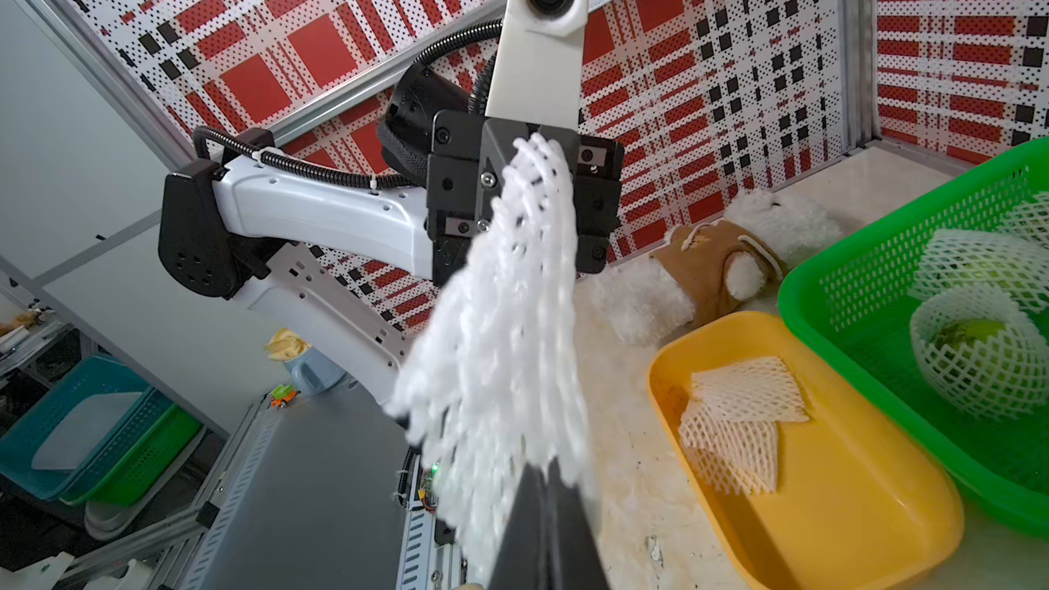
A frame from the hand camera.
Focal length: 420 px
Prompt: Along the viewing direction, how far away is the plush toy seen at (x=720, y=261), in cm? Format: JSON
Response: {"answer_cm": 51}

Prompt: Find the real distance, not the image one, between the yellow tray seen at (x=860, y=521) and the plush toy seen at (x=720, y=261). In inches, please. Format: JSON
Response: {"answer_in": 10}

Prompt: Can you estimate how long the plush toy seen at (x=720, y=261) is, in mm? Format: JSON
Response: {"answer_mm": 298}

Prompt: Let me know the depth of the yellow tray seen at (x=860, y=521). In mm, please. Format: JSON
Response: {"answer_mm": 340}

